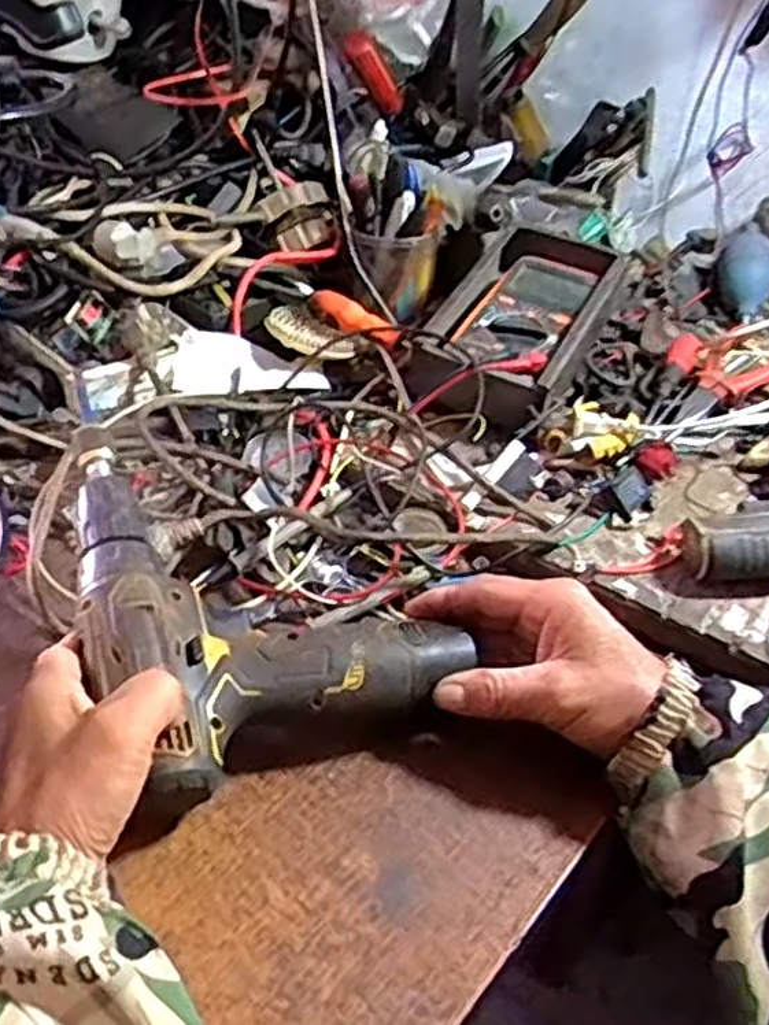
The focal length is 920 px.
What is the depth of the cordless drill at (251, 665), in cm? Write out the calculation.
Endpoints: (85, 463), (477, 663)
Real size ≈ 24.0 cm
Size in the image = √((477 - 85)² + (663 - 463)²) = 440 px
Depth = focal length · real size / size in the image = 920 · 24.0 / 440 = 50.2 cm
